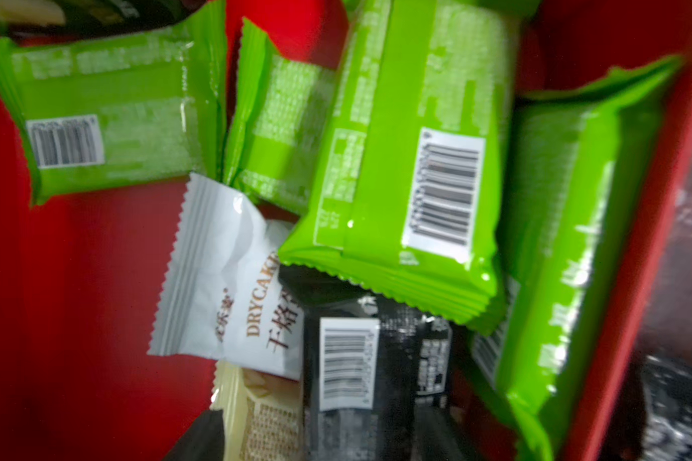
Q: Which way is the white packet at pixel x=229, y=316 from the gripper, left or right?
A: left
Q: Side of the black packet at pixel x=376, y=345 with respect to the end effector: left or right?
A: right
Q: Is moving up or moving down in the wrist cam view what aims the gripper at the black packet at pixel x=376, y=345?
A: up
